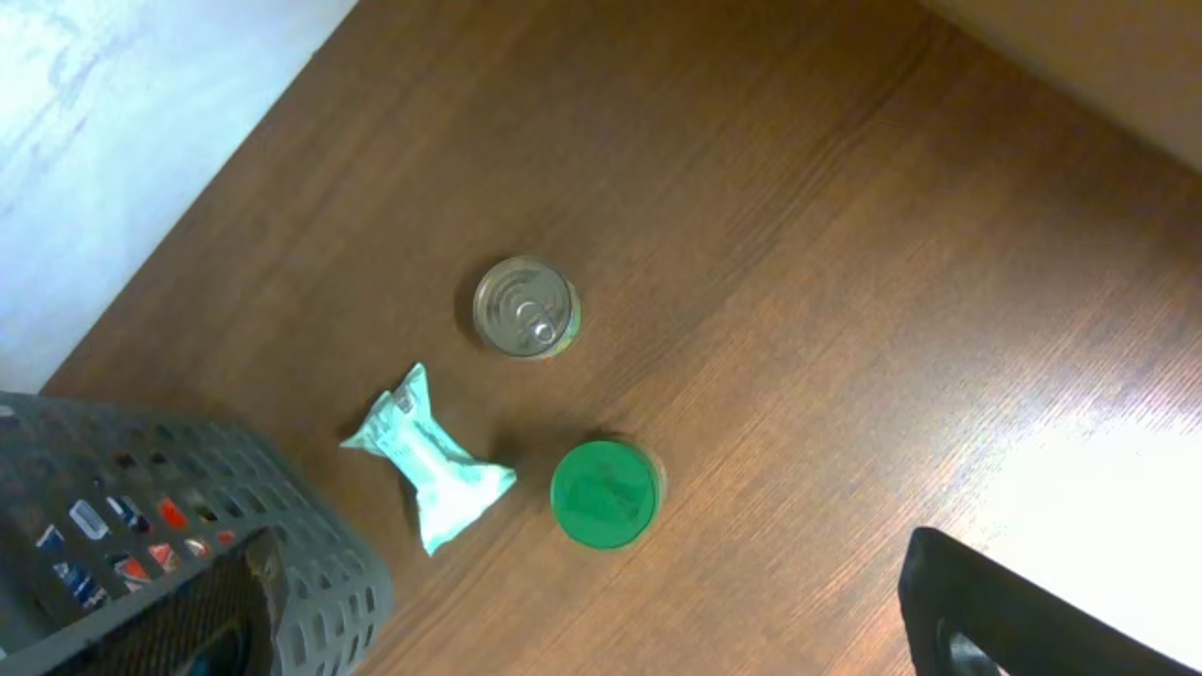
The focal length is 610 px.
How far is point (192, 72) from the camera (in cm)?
46.8
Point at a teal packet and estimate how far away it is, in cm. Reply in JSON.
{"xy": [461, 485], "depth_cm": 43.5}
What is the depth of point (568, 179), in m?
0.485
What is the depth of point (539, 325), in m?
0.443
